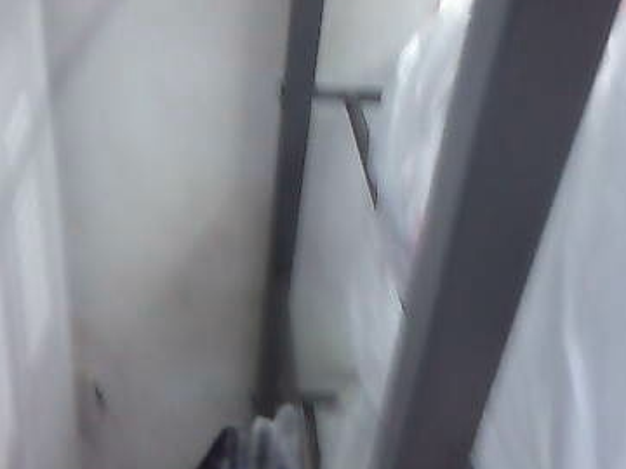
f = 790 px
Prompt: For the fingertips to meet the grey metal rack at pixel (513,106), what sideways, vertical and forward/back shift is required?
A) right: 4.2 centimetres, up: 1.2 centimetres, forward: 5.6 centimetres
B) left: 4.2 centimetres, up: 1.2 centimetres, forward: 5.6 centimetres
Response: A)

